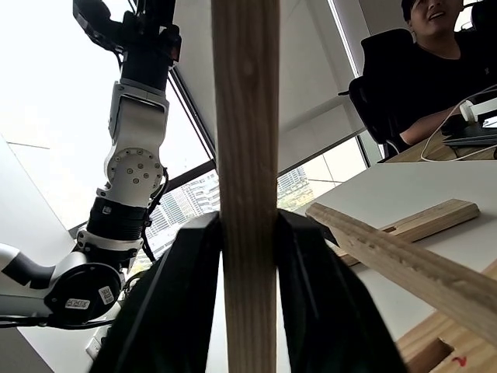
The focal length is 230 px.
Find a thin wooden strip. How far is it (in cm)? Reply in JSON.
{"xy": [245, 25], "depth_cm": 7.4}
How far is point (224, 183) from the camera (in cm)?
8.8
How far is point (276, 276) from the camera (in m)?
0.10
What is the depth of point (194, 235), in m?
0.08
